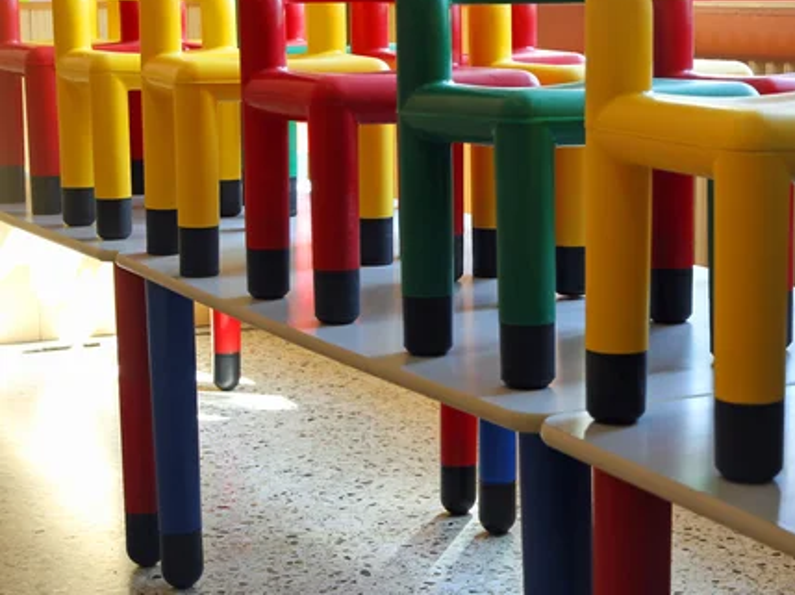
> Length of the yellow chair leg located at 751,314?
About 0.26 meters
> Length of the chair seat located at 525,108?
About 0.33 meters
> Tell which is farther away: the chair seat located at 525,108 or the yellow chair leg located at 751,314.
The chair seat
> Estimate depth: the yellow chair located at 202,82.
About 2.78 meters
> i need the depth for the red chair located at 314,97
About 2.48 meters
